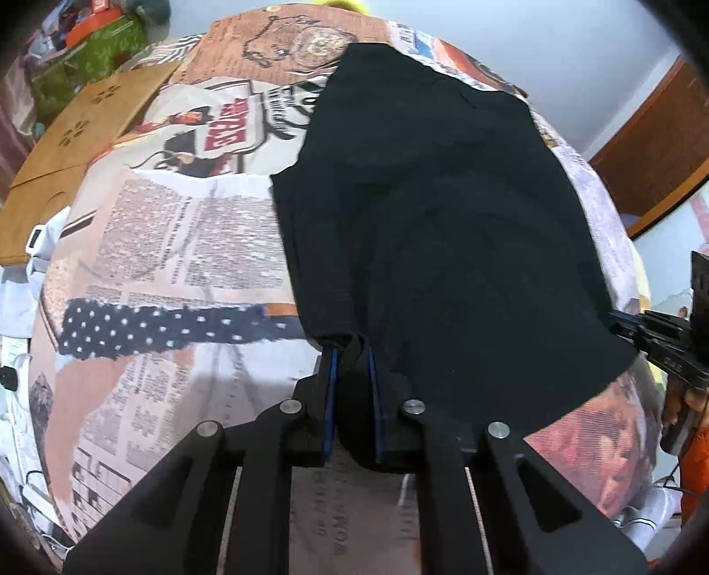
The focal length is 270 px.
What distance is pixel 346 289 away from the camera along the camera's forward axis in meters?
0.136

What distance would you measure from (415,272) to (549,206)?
0.592ft

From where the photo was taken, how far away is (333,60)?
1.169 feet

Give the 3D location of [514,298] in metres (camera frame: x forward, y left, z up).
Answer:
(0.147, -0.098, -0.007)

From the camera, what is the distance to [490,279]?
14.9 centimetres

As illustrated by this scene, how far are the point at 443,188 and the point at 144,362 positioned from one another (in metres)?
0.221

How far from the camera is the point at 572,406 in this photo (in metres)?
0.125

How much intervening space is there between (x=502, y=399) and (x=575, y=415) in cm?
7.2

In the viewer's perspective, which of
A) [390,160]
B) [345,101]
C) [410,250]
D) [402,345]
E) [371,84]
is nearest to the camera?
[402,345]

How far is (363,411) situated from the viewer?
0.301 ft

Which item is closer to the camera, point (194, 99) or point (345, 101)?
point (345, 101)

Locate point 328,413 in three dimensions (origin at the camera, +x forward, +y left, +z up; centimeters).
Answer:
(7.6, 0.8, -3.8)

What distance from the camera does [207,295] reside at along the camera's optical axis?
143 mm

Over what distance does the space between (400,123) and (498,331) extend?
19.2 centimetres

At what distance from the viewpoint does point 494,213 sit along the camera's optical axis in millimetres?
175

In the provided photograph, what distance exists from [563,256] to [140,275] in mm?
318

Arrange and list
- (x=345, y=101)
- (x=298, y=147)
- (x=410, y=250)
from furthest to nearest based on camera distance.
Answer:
(x=345, y=101) → (x=298, y=147) → (x=410, y=250)

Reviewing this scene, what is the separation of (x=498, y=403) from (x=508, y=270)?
83 millimetres

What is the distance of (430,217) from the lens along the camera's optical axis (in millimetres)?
162

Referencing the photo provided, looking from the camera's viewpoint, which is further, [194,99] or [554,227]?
[194,99]

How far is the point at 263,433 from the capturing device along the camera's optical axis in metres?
0.065

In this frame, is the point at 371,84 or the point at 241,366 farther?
the point at 371,84

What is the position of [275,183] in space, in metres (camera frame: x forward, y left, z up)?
(0.176, 0.055, 0.073)
